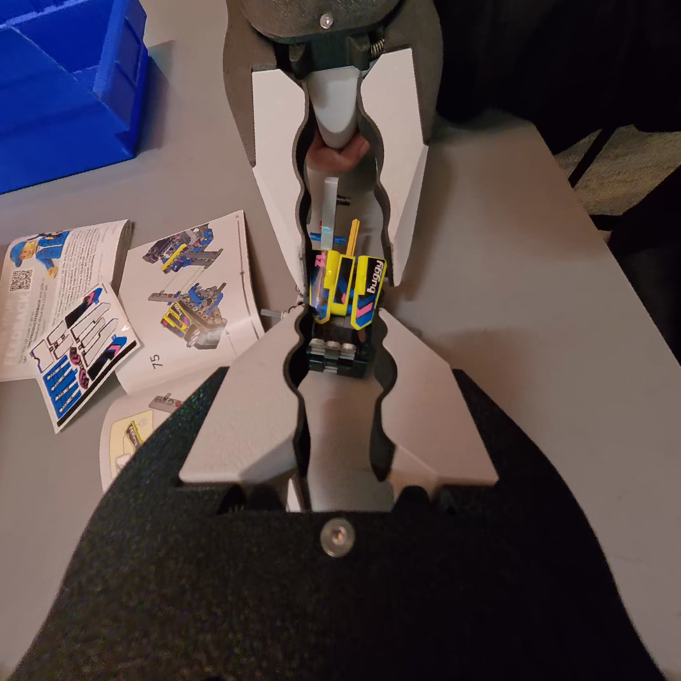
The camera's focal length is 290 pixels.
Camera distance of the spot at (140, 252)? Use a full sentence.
The depth of the spot at (140, 252) is 239 mm.

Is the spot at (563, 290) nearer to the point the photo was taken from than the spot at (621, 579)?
nope

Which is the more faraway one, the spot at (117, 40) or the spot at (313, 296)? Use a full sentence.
Comparing how far the spot at (117, 40) and the spot at (313, 296) are from the camera, the farther is the spot at (117, 40).

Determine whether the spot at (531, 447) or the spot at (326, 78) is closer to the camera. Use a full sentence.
In the comparison between the spot at (531, 447) and the spot at (326, 78), the closer to the camera is the spot at (531, 447).

